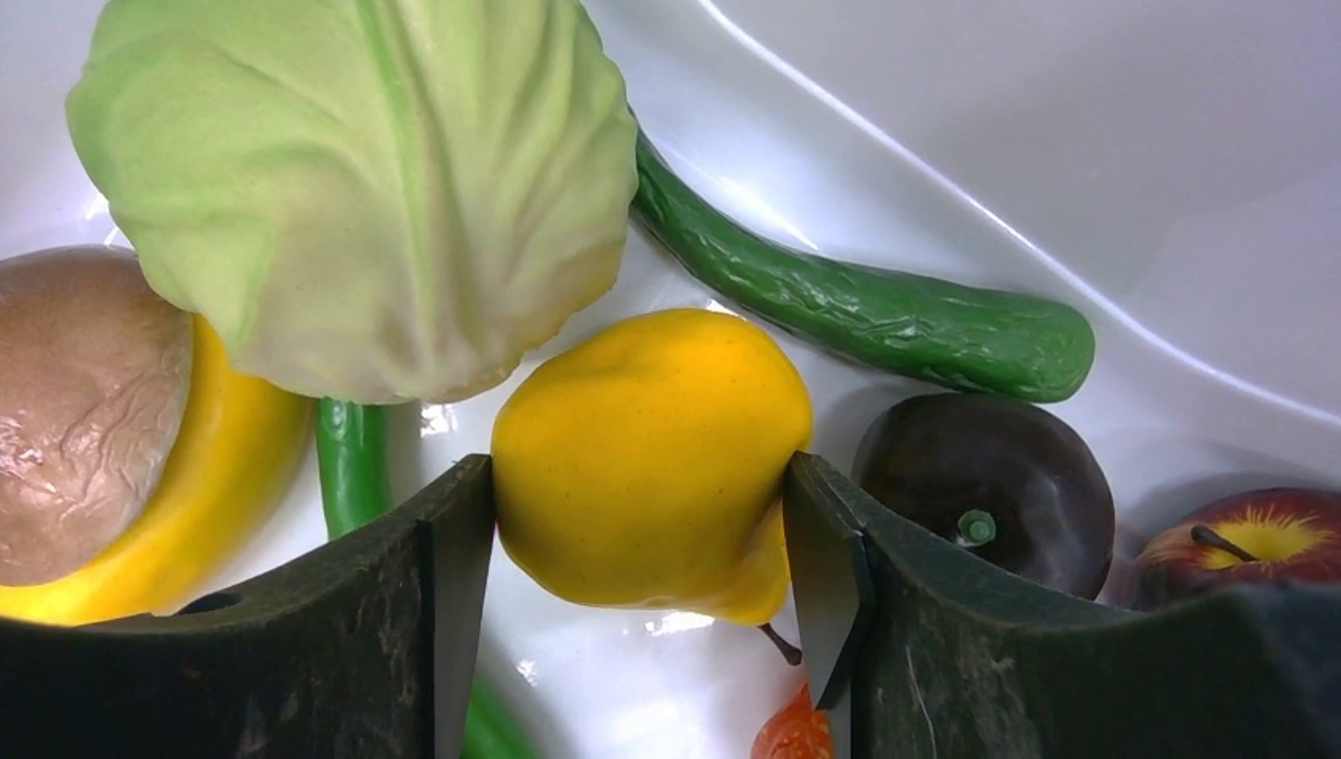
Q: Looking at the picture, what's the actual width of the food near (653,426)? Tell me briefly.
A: Edge to edge, the food near (653,426) spans 0.057 metres.
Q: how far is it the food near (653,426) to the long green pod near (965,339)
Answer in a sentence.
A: The estimated distance from the long green pod near (965,339) to the food near (653,426) is 0.092 metres.
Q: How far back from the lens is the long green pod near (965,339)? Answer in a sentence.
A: The long green pod near (965,339) sits 0.171 metres from the camera.
